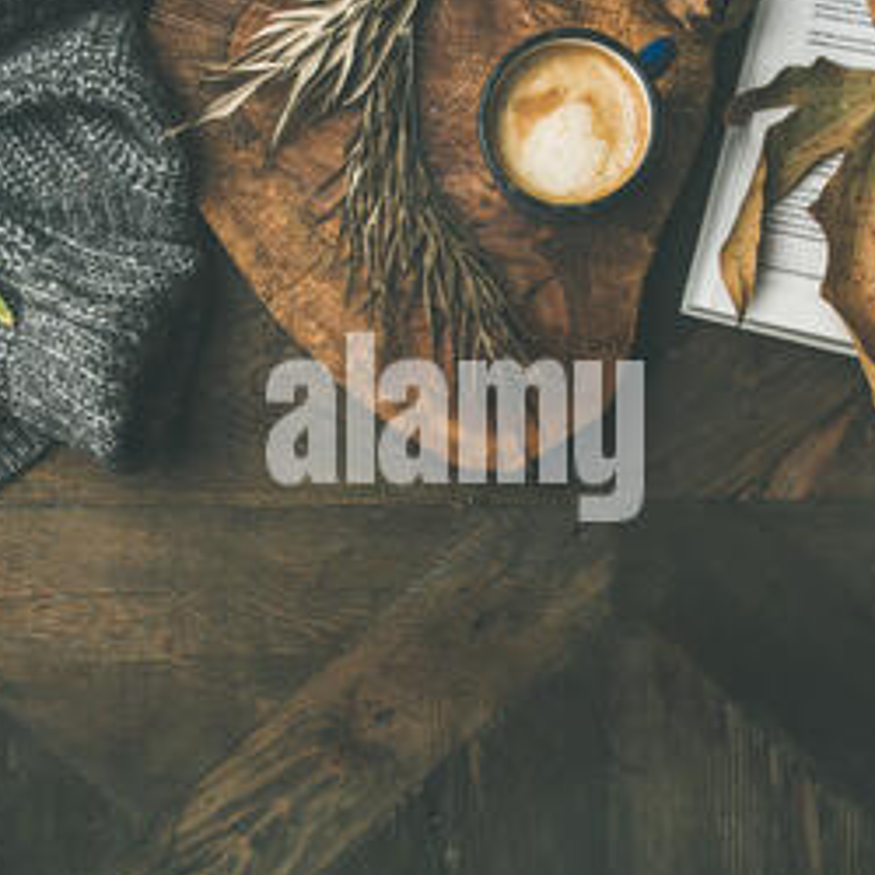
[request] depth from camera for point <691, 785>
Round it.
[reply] 0.68 m
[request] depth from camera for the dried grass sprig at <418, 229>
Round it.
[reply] 0.61 m
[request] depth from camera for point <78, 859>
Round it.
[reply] 0.68 m
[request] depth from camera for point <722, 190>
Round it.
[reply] 0.65 m
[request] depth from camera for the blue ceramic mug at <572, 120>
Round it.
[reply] 0.61 m
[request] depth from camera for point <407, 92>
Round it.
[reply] 0.61 m
